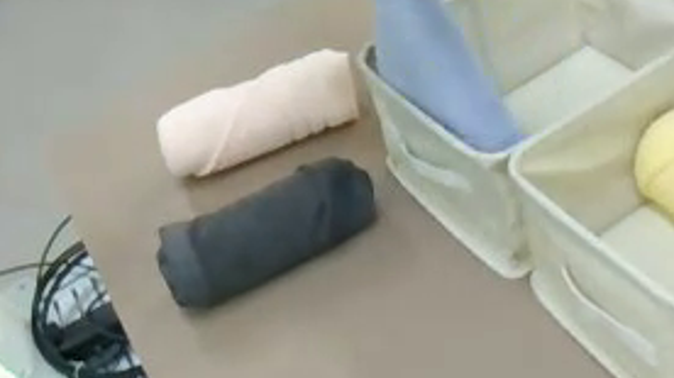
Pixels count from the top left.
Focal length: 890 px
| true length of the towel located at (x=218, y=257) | 208mm |
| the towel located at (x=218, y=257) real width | 73mm |
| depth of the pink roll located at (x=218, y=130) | 909mm |
